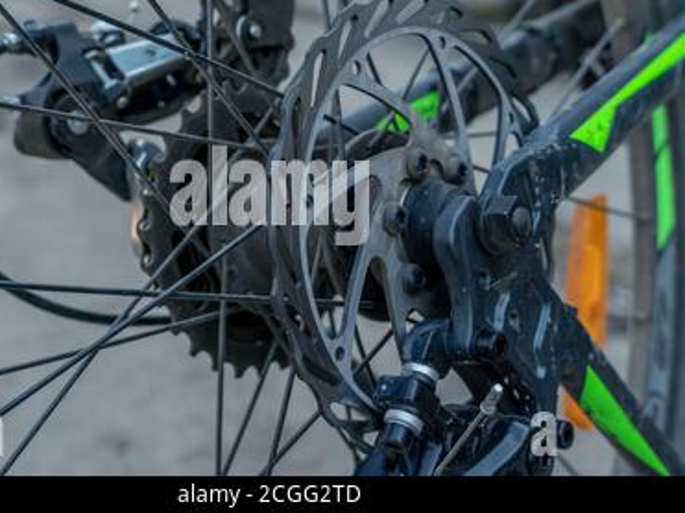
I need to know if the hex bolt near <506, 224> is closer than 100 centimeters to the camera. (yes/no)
yes

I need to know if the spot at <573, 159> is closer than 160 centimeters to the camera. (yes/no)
yes

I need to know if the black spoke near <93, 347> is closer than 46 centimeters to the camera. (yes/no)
no

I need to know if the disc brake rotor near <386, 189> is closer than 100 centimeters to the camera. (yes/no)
yes

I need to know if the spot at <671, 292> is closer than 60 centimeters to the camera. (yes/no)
no

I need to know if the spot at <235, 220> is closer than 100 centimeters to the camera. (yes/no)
yes

